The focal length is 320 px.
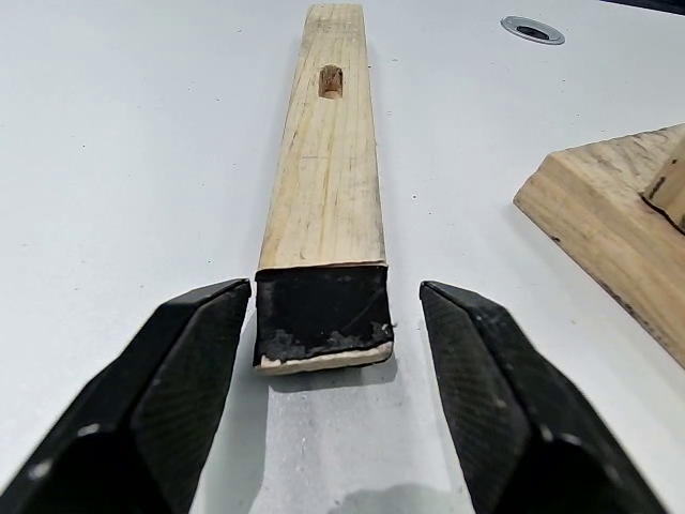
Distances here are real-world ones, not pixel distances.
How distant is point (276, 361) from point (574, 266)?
0.405 ft

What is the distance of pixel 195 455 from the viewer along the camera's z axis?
2.69 inches

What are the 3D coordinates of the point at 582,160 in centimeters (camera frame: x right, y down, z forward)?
(9.8, -4.7, 13.3)

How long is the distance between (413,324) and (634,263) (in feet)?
0.282

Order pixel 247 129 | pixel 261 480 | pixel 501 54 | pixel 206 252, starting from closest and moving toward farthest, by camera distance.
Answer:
pixel 261 480, pixel 206 252, pixel 247 129, pixel 501 54

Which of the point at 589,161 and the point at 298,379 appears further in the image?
the point at 589,161

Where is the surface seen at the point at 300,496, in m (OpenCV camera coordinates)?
(-0.011, 0.054, 0.080)

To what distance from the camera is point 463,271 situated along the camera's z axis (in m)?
0.123

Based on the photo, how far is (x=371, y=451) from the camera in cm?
8.6

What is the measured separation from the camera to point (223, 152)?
0.146 m

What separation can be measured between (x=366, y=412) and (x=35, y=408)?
8.8 cm

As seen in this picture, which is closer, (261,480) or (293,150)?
(261,480)

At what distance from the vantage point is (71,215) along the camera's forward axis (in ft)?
0.386

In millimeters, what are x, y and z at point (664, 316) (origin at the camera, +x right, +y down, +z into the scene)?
(113, 15, 114)

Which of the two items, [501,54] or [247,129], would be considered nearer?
[247,129]

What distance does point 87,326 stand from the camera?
0.318 ft

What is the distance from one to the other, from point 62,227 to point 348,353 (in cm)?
11.1

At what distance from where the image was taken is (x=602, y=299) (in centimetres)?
12.4

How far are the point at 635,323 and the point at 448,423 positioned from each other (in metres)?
0.093

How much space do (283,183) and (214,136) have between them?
6.3cm

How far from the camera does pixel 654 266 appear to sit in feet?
0.374

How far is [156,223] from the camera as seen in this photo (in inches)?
4.74

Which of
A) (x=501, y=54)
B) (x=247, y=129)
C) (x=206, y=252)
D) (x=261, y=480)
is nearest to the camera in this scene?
(x=261, y=480)
